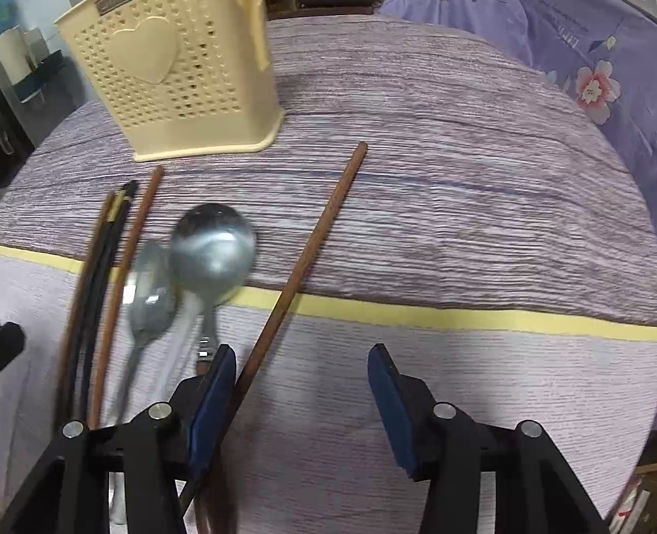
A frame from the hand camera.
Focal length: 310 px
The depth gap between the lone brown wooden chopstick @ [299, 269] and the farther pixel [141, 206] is 3.5 cm.
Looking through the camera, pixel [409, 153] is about 20.0 cm away.
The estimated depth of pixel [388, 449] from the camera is 10.8 cm.
